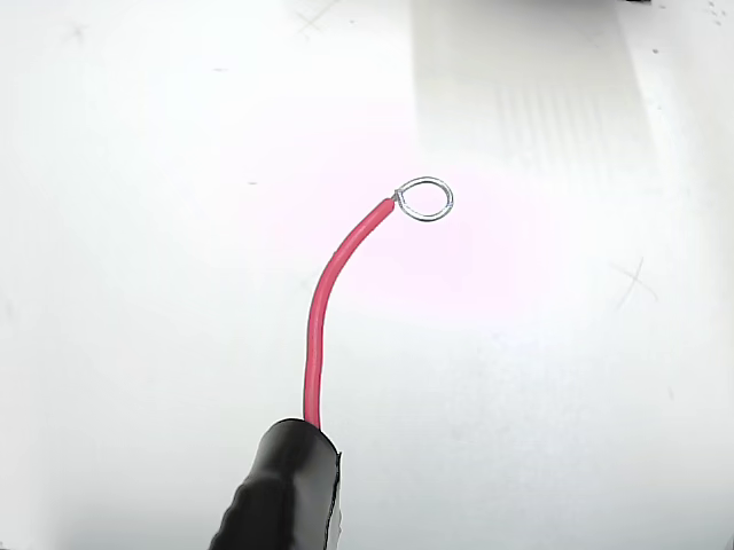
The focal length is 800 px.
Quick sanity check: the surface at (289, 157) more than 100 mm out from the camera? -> Yes.
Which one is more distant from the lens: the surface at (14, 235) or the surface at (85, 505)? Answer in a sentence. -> Of the surface at (14, 235) and the surface at (85, 505), the one sitting further away is the surface at (14, 235).
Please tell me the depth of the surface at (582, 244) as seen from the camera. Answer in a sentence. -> The surface at (582, 244) lies at roughly 263 mm from the camera.
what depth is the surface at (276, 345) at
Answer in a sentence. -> From the lens, the surface at (276, 345) is about 248 mm away.
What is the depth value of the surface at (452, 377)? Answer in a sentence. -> Along the camera's viewing axis, the surface at (452, 377) is 243 mm out.
